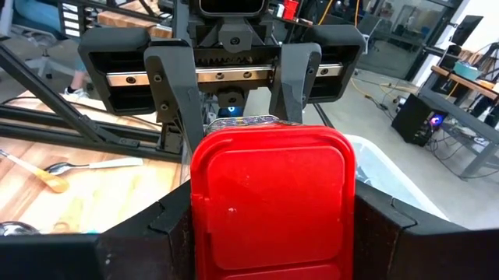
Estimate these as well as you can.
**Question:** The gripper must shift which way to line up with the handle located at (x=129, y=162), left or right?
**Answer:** left

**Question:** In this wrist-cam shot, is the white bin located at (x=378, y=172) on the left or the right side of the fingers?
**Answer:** right

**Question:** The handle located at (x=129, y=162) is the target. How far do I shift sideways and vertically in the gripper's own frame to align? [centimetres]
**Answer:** 23.3 cm to the left and 15.1 cm down

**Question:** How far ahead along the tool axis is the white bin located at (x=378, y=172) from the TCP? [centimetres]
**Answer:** approx. 29.8 cm

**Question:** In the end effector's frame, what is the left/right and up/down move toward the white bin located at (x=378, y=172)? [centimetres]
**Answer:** 21.7 cm to the right and 15.5 cm down

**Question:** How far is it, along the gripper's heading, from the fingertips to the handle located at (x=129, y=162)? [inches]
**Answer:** approx. 13.0 in

